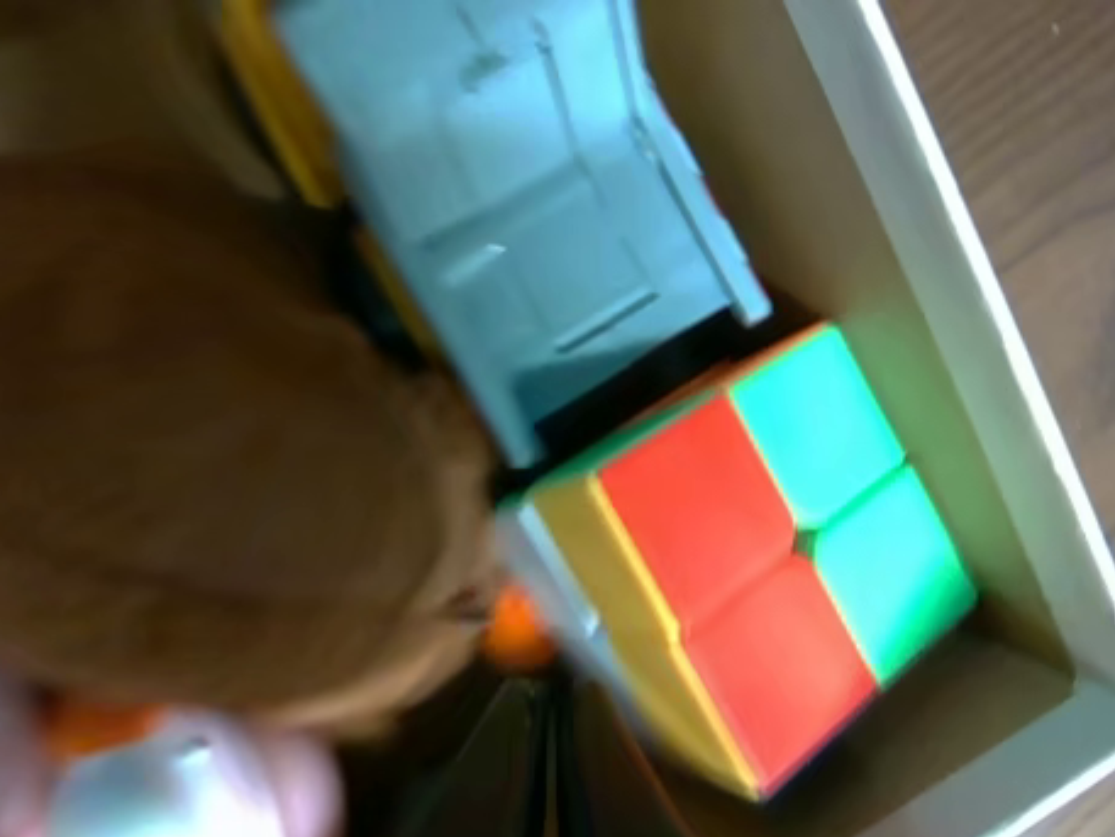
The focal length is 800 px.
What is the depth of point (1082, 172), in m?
0.20
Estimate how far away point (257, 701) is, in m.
0.11
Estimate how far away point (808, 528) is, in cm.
10.8
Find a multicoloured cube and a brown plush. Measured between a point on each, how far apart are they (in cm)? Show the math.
Multicoloured cube: at (755, 581), depth ≈ 10.7 cm
Brown plush: at (113, 452), depth ≈ 10.2 cm
Offset in the image plane ≈ 8.6 cm
Depth offset = 10.7 - 10.2 = 0.5 cm
Total distance = sqrt(offset in the image plane^2 + depth offset^2) = sqrt(8.6^2 + 0.5^2) = 8.6 cm
